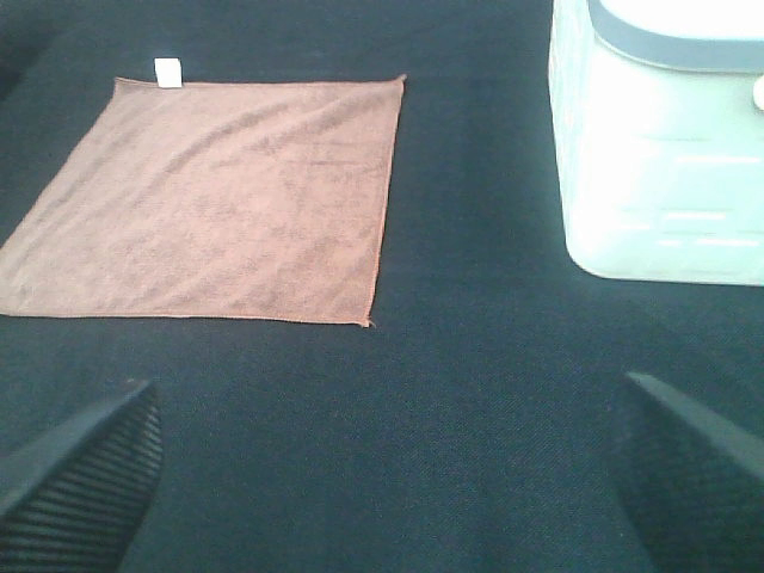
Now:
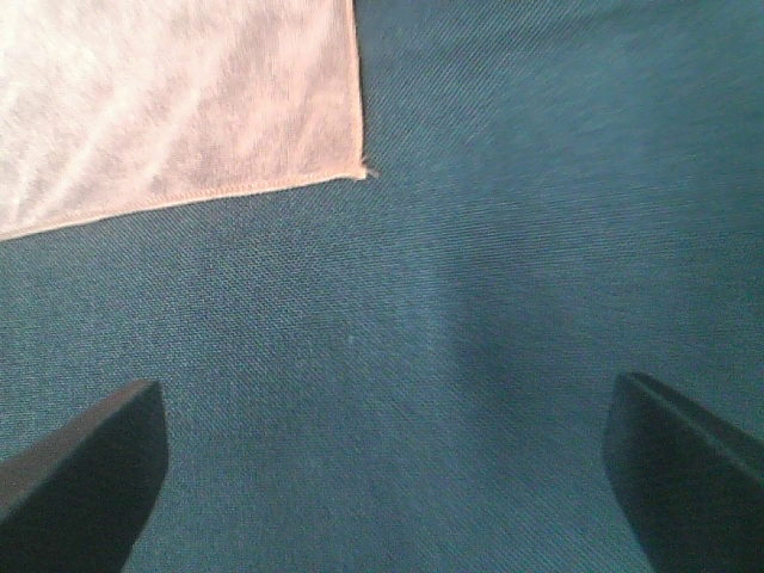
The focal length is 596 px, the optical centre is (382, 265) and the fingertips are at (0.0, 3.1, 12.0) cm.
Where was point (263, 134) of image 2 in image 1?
[312, 292]
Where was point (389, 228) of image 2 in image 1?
[375, 356]
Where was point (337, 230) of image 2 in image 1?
[342, 351]
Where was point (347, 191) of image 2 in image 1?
[355, 331]
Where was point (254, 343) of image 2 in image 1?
[270, 407]
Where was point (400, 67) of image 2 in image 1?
[400, 278]
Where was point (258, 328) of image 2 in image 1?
[276, 399]
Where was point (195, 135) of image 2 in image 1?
[270, 284]
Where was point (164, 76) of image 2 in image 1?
[260, 253]
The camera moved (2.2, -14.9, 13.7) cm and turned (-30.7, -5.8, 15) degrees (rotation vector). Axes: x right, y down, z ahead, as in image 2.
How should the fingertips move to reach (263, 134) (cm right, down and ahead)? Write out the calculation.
In image 1: (312, 292)
Lens distortion: small
With the camera's turn undone = (312, 292) rotated by (30.7, 5.8, -15) degrees = (333, -36)
Shift in y = -36 - 134 = -170 px
Pixels from centre = -36 - 265 = -301 px
Depth = (focal length * move down - pixels from centre * move ahead) / shift = (596 * (-14.9) - (-301) * 13.7) / (-170) = (-8880.4 - (-4123.7)) / (-170) = -4756.7 / (-170) = 28.0 cm
Right of the camera = (x - centre x) * depth / focal length = (263 - 382) * 28.0 / 596 = -5.6 cm
Down from the camera = (y - centre y) * depth / focal length = (134 - 265) * 28.0 / 596 = -6.2 cm
From the fingertips = (right, down, depth) - fingertips = (-5.6, -6.2, 28.0) - (0.0, 3.1, 12.0) = (-5.6, -9.3, 16.0) cm
Between the fingers? no
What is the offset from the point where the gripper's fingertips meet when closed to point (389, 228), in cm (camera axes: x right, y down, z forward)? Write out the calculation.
In image 1: (375, 356)
Lens distortion: small
With the camera's turn undone = (375, 356) rotated by (30.7, 5.8, -15) degrees = (419, 17)
Shift in y = 17 - 228 = -211 px
Pixels from centre = 17 - 265 = -248 px
Depth = (focal length * move down - pixels from centre * move ahead) / shift = (596 * (-14.9) - (-248) * 13.7) / (-211) = (-8880.4 - (-3397.6)) / (-211) = -5482.8 / (-211) = 26.0 cm
Right of the camera = (x - centre x) * depth / focal length = (389 - 382) * 26.0 / 596 = 0.3 cm
Down from the camera = (y - centre y) * depth / focal length = (228 - 265) * 26.0 / 596 = -1.6 cm
From the fingertips = (right, down, depth) - fingertips = (0.3, -1.6, 26.0) - (0.0, 3.1, 12.0) = (0.3, -4.7, 14.0) cm
Between the fingers? no
